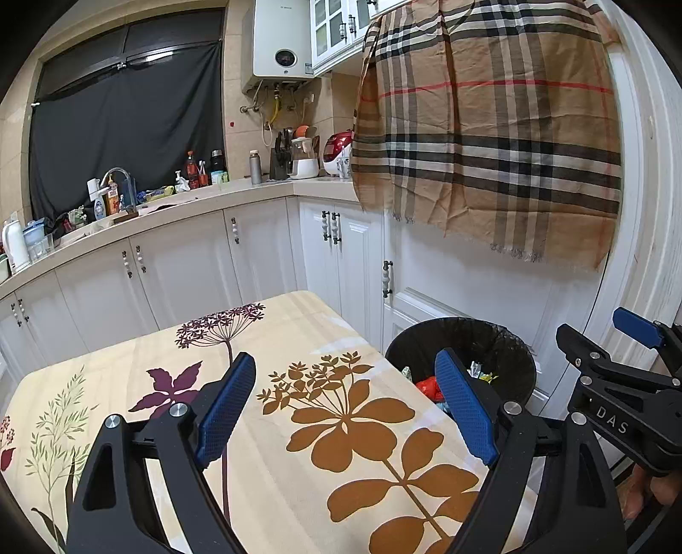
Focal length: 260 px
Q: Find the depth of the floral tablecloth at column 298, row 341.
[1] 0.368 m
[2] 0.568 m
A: 1
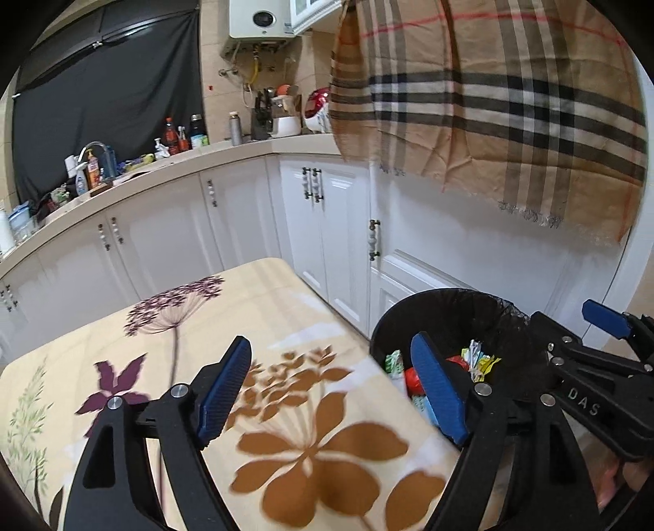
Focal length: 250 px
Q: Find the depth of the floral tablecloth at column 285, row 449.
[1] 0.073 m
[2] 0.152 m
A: 2
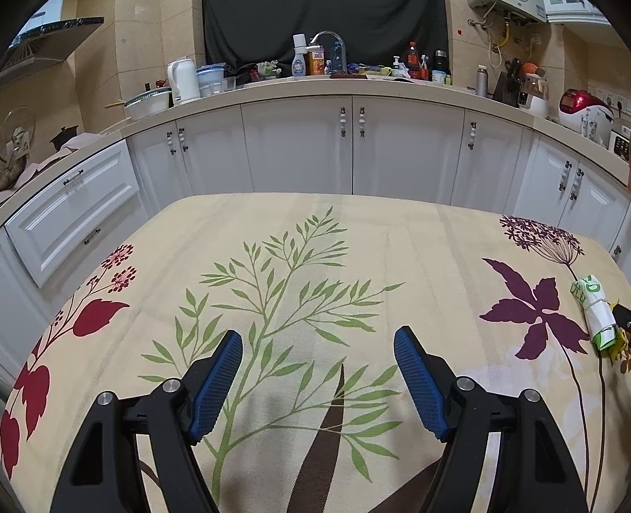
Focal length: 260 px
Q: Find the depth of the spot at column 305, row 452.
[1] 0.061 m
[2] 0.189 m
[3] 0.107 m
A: 3
